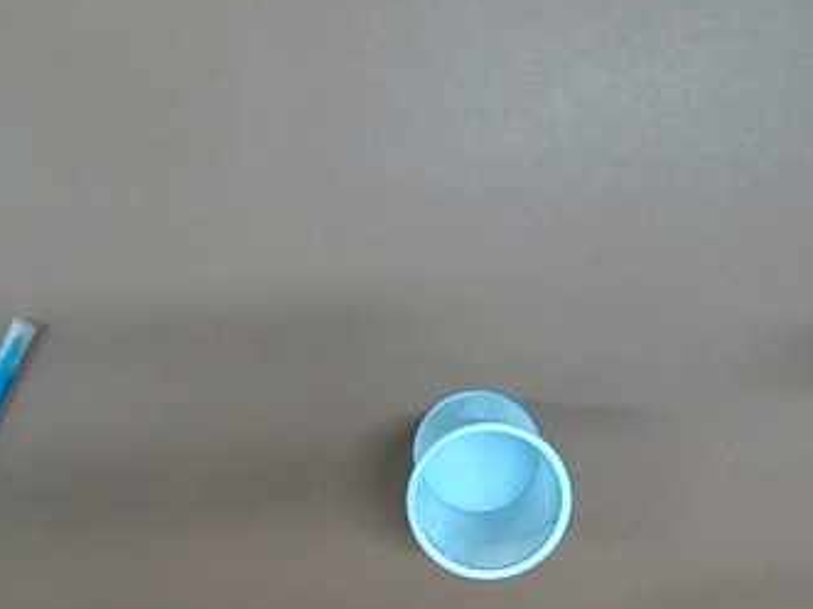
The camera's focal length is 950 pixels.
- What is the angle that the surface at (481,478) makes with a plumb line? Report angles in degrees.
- Roughly 85°.
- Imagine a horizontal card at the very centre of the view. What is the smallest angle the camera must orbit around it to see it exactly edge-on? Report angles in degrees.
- Roughly 82°.
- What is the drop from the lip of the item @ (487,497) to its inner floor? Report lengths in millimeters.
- Roughly 90 mm.
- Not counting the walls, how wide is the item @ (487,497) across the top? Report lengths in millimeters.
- Roughly 82 mm.
